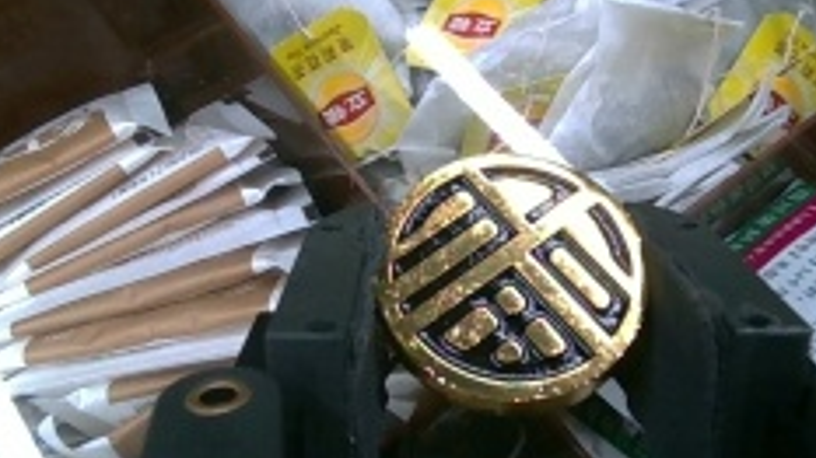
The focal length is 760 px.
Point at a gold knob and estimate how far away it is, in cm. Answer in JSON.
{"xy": [509, 281], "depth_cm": 8.7}
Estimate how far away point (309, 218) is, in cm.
14.7
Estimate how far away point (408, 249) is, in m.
0.09
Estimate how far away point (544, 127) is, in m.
0.15
